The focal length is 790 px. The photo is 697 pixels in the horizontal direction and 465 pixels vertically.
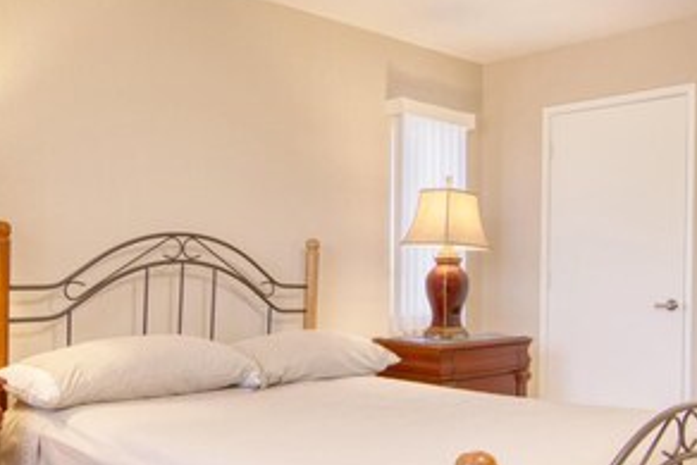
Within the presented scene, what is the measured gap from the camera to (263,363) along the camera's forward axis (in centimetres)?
310

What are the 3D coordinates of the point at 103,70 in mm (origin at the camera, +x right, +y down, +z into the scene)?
(-1025, -675, 3319)

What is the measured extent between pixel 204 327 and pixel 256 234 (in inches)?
21.2

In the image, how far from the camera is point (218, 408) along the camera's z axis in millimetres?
2565

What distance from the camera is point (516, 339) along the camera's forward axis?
4.24 meters

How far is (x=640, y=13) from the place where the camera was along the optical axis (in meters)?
4.17

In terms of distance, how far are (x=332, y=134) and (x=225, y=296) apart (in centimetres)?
109

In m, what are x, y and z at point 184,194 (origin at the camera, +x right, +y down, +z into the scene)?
(-0.74, -0.17, 3.56)

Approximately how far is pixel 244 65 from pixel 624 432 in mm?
2456

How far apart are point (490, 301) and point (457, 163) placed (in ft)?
3.01

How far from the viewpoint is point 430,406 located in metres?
2.65

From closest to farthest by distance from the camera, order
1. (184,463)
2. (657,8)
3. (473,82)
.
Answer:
(184,463), (657,8), (473,82)

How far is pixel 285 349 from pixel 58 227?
40.8 inches

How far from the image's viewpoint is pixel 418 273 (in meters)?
4.65

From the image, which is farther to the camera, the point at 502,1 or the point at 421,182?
the point at 421,182

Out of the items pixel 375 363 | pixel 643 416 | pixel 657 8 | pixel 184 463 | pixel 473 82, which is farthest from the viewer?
pixel 473 82

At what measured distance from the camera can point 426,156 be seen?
4.72m

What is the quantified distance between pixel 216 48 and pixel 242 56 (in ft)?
0.49

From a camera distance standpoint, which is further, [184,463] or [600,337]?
[600,337]

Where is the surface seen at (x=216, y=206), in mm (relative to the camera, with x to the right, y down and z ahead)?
(-619, -118, 3678)

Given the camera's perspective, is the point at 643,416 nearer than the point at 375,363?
Yes

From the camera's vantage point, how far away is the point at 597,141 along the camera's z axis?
461 centimetres

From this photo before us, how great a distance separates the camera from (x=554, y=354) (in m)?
4.72
